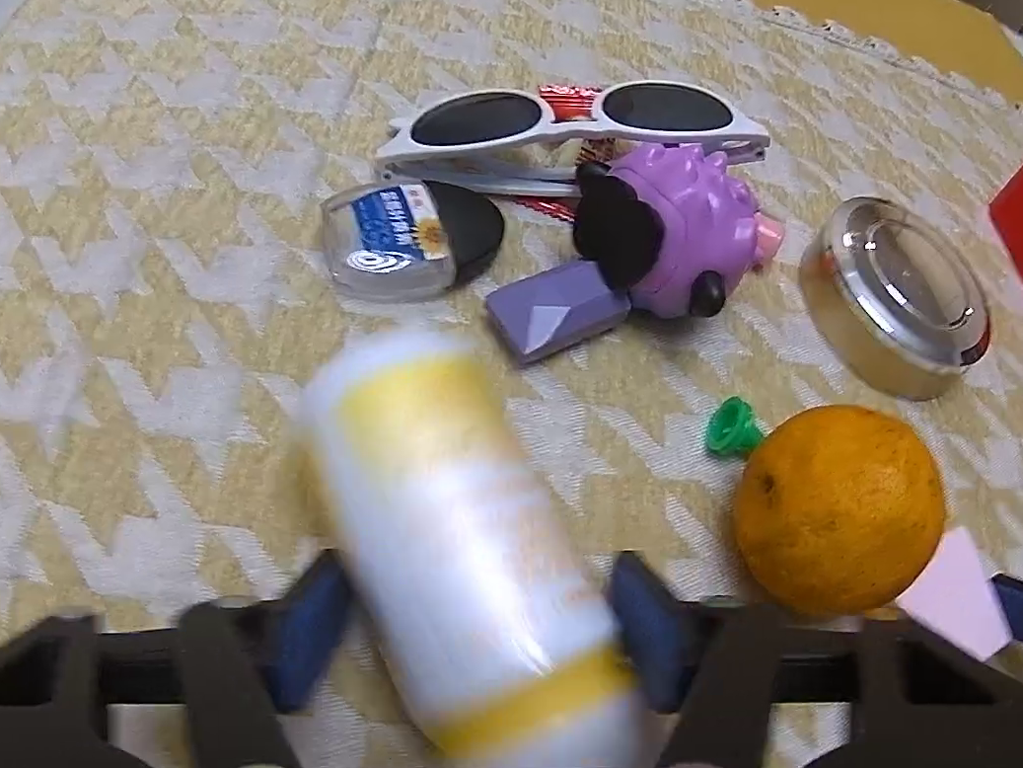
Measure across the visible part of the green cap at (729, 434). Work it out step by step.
Physical size ≈ 1.7 cm
Edge pixels: (709, 455), (753, 410)
Size in the image = √((753 - 709)² + (455 - 410)²) = 63 px
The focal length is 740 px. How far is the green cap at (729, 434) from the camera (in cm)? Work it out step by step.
Distance = focal length · physical size / size in the image = 740 · 1.7 / 63 = 20.0 cm
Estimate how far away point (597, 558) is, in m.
0.177
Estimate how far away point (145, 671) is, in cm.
8.5
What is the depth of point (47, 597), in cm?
14.7
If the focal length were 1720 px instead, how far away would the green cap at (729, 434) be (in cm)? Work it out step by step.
Distance = focal length · physical size / size in the image = 1720 · 1.7 / 63 = 46.4 cm
